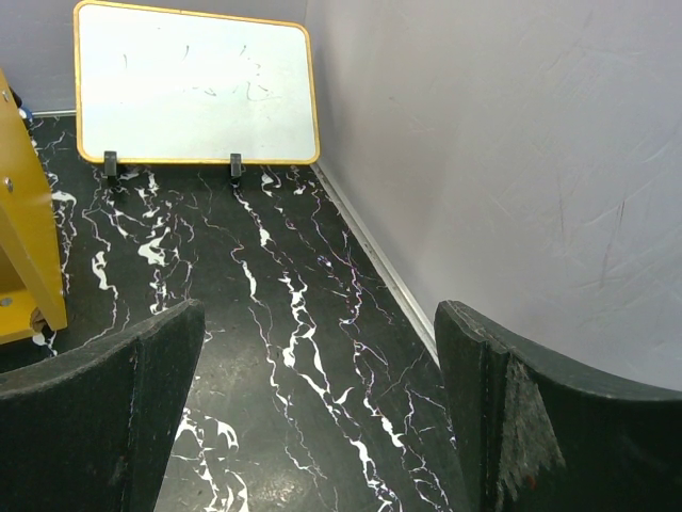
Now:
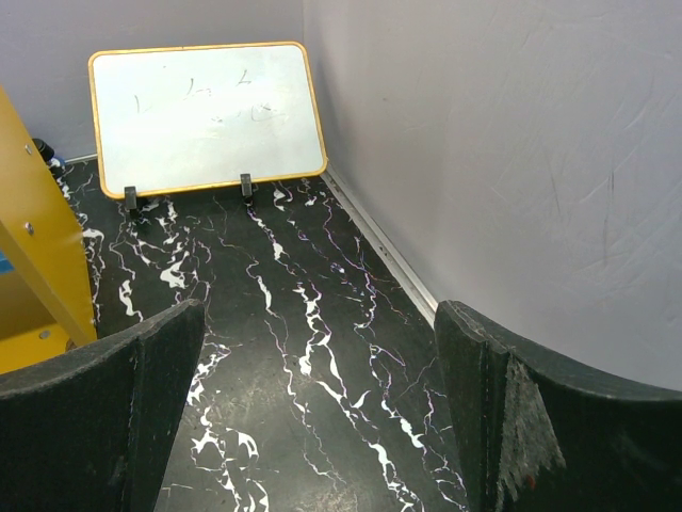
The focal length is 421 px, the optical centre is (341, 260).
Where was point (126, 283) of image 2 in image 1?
[100, 254]
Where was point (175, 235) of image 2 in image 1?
[155, 208]
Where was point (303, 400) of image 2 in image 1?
[285, 392]
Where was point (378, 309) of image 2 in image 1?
[364, 307]
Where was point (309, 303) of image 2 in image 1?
[295, 294]
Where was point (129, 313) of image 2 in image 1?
[102, 286]
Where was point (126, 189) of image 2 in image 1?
[106, 153]
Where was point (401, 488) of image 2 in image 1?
[380, 485]
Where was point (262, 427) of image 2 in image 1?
[243, 417]
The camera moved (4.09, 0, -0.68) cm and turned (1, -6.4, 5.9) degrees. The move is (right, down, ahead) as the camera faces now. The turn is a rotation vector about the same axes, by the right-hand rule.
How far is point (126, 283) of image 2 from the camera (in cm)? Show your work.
In image 1: (100, 254)
Lens distortion: small
With the camera's turn undone = (100, 254) rotated by (-1, 6.4, -5.9) degrees = (160, 283)
Disparity in x = 160 − 126 = 34 px
Pixels from centre = 160 − 341 = -181 px
Depth = (focal length × move right − pixels from centre × move ahead) / disparity = (421 × 4.09 − (-181) × (-0.68)) / 34 = (1721.89 − 123.08) / 34 = 1598.81 / 34 = 47.0 cm
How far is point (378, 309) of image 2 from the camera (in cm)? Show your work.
In image 1: (364, 307)
Lens distortion: small
With the camera's turn undone = (364, 307) rotated by (-1, 6.4, -5.9) degrees = (417, 310)
Disparity in x = 417 − 378 = 39 px
Pixels from centre = 417 − 341 = 76 px
Depth = (focal length × move right − pixels from centre × move ahead) / disparity = (421 × 4.09 − 76 × (-0.68)) / 39 = (1721.89 − (-51.68)) / 39 = 1773.57 / 39 = 45.5 cm
